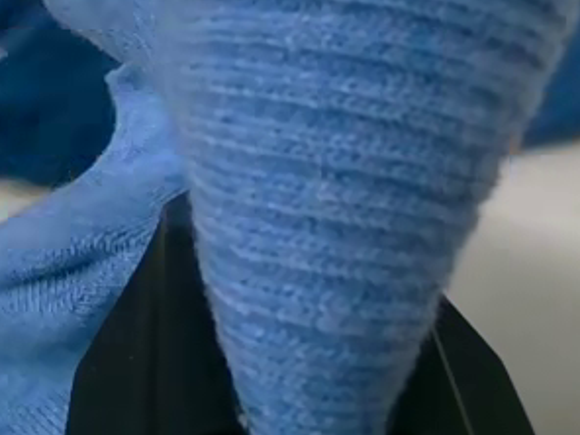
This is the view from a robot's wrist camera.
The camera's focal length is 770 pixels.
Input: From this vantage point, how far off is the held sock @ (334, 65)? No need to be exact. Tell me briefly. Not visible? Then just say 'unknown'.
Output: About 0.05 m from the camera.
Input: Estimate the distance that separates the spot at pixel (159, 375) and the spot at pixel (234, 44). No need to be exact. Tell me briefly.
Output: Around 0.03 m, point to point.
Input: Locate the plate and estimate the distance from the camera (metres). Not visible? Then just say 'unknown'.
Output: unknown
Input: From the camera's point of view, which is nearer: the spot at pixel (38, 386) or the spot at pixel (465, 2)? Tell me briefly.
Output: The spot at pixel (465, 2), it seems.
